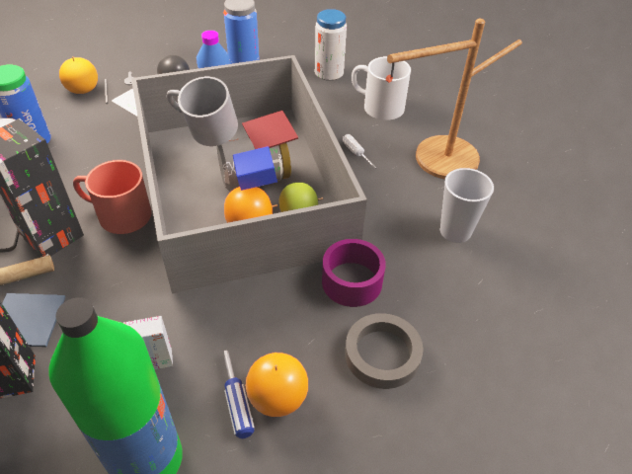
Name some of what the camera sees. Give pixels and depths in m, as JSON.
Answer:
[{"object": "block", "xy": [255, 168], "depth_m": 0.909}, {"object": "tile", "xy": [270, 130], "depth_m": 1.011}, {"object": "jar", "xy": [241, 31], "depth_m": 1.210}, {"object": "cup", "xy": [460, 209], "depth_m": 0.909}]

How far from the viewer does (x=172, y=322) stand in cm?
86.0

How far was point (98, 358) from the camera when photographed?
515 millimetres

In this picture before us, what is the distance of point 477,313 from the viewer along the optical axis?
0.882 meters

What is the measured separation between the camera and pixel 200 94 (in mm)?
989

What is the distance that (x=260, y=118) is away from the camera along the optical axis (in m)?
1.031

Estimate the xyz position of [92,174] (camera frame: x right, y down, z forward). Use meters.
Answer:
(-0.356, -0.100, 0.949)

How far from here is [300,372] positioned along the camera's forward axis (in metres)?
0.741

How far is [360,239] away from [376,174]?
0.641 feet

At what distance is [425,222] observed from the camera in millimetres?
1003

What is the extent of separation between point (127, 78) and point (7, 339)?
70.7 centimetres

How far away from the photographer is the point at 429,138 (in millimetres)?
1130

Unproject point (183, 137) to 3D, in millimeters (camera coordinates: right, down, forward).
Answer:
(-253, -189, 1134)

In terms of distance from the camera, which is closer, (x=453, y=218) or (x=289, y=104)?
(x=453, y=218)

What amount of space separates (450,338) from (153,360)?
41.4 centimetres

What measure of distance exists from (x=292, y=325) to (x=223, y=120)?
346 millimetres

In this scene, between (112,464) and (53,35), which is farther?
(53,35)
